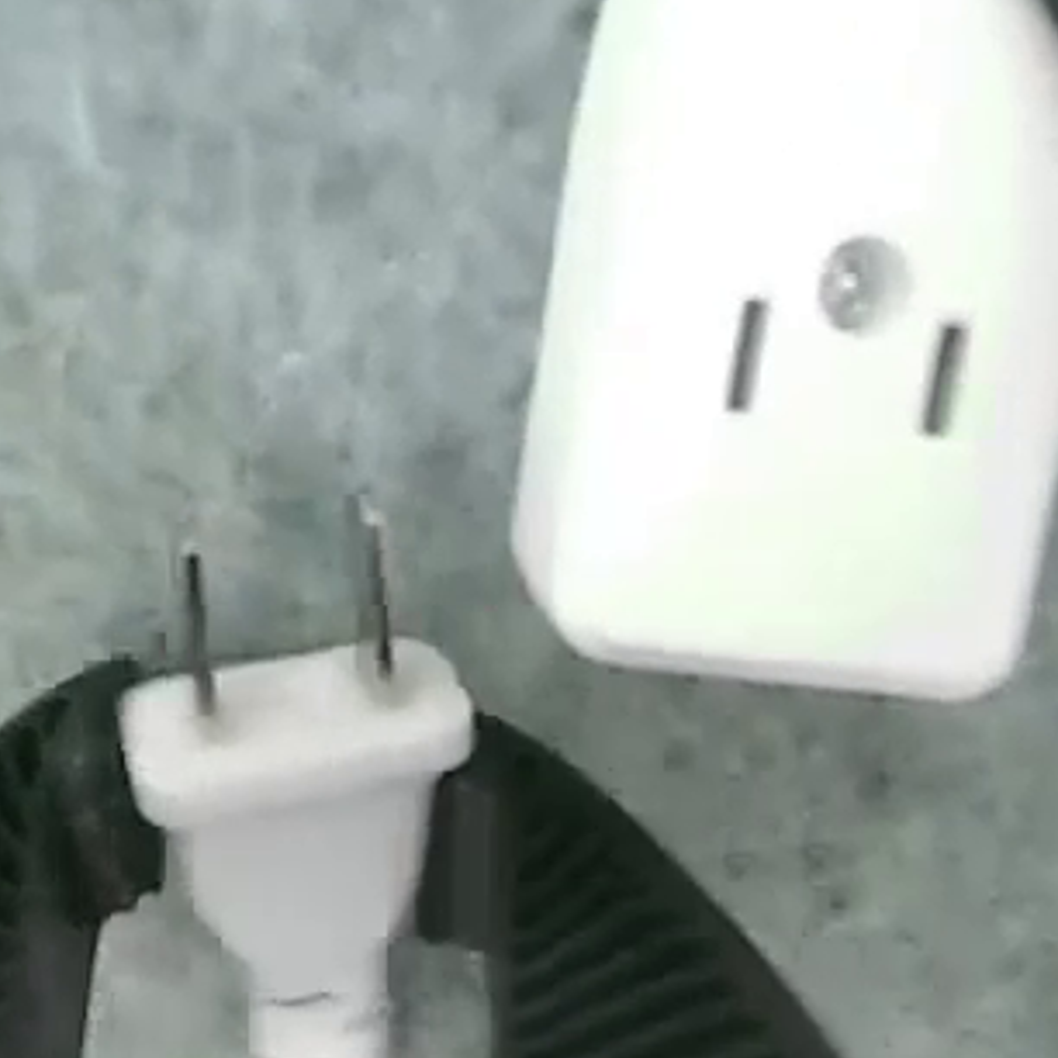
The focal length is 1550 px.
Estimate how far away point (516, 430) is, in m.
0.115
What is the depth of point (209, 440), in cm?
11.4
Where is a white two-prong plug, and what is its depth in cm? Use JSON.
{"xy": [288, 769], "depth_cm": 10.3}
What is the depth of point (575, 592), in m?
0.094
